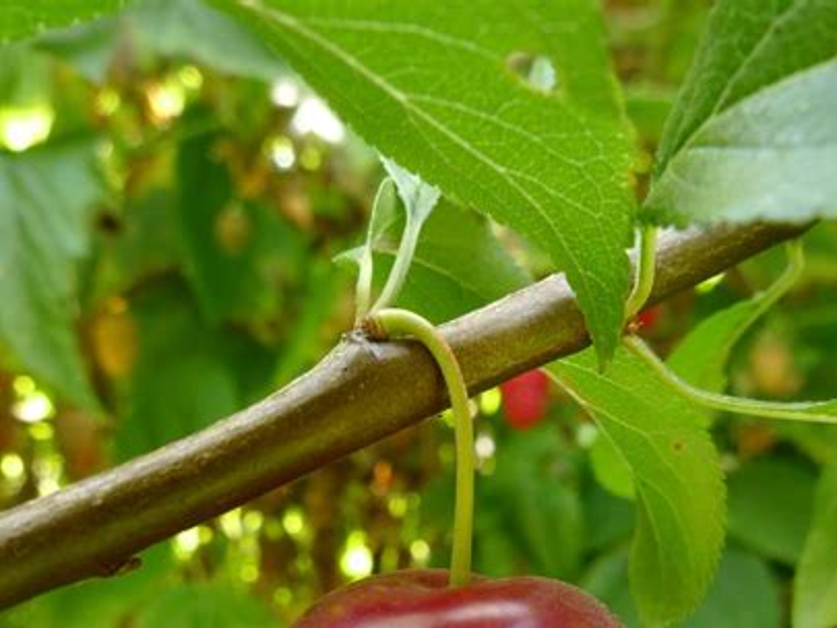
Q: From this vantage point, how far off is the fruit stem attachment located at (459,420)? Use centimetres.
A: Roughly 16.6 centimetres
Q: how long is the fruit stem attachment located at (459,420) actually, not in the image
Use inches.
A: Roughly 0.7 inches
